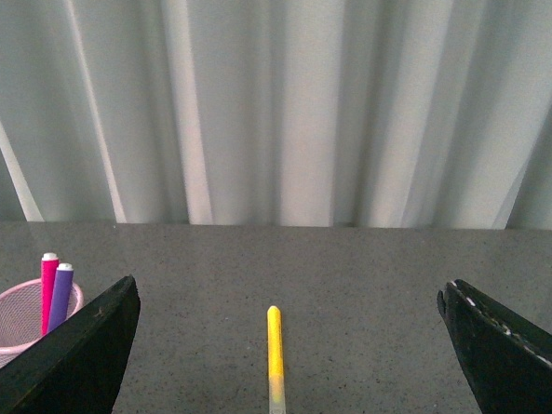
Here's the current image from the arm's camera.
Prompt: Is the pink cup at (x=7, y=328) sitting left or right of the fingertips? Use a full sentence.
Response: Horizontally, the pink cup at (x=7, y=328) is offset from the gripper to the left.

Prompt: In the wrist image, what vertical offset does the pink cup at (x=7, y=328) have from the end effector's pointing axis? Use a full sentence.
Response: In the tool frame, the up-or-down offset from the tool line to the pink cup at (x=7, y=328) is 21.3 cm down.

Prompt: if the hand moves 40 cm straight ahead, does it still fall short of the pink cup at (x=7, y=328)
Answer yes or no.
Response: No

